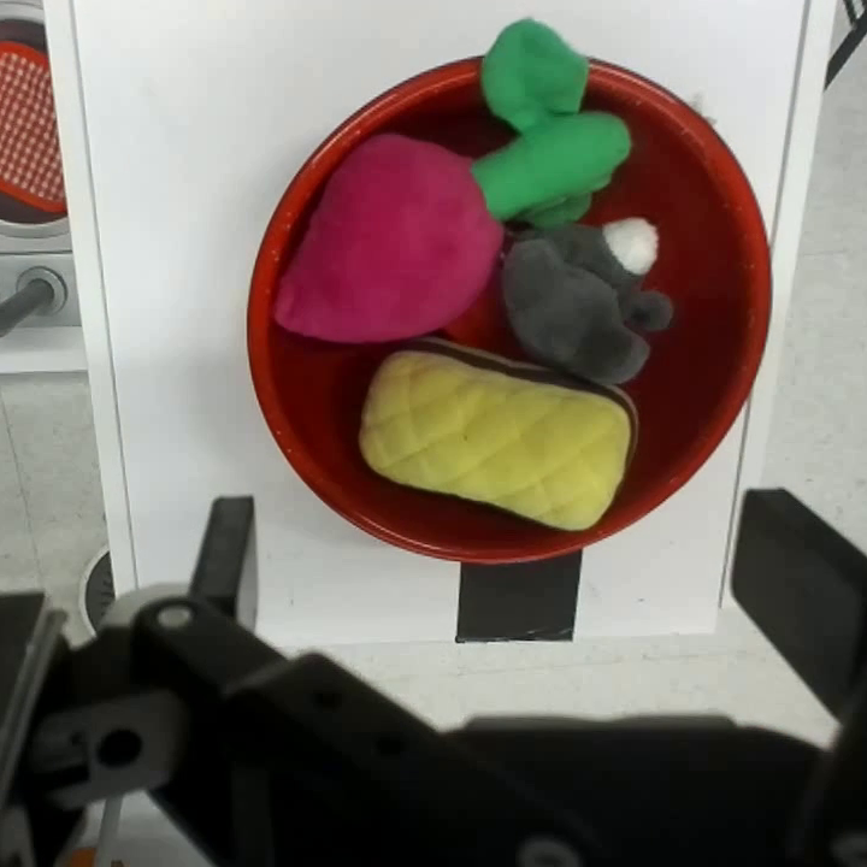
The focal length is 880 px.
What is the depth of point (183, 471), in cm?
33.9
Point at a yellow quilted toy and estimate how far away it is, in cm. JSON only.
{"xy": [499, 435], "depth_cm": 26.9}
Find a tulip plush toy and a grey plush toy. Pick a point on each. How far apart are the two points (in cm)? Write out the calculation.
Tulip plush toy: at (396, 241), depth ≈ 25.4 cm
Grey plush toy: at (577, 308), depth ≈ 26.7 cm
Difference across the image ≈ 5.8 cm
Depth difference = 26.7 - 25.4 = 1.3 cm
Distance = √(difference across the image² + depth difference²) = √(5.8² + 1.3²) = 5.9 cm
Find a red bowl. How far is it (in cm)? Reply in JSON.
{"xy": [709, 348], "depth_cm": 28.2}
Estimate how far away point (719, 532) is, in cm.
35.2
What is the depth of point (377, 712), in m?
0.089
